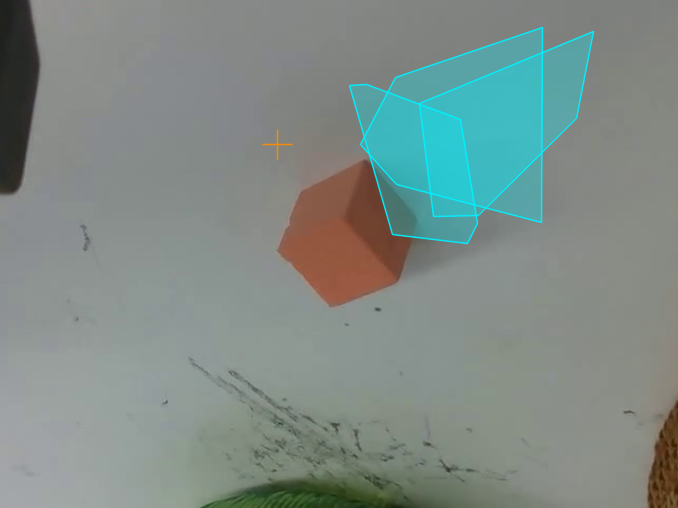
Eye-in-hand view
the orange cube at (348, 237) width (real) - 48 mm.
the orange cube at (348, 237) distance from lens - 345 mm.
